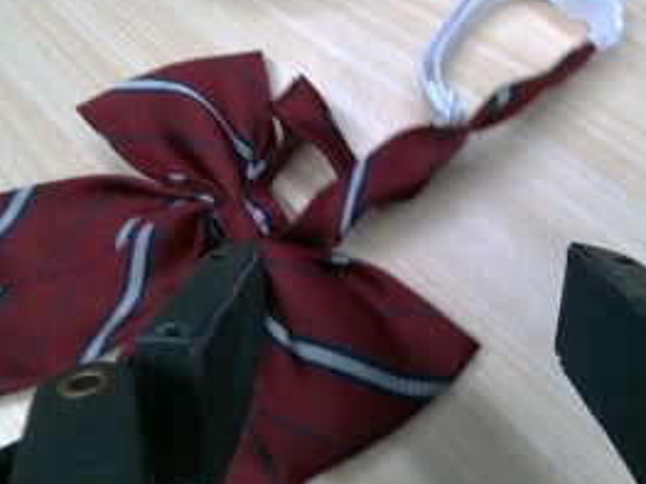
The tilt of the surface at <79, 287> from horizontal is 1°.
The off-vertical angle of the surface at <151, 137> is 66°.
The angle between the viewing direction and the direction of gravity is 23°.
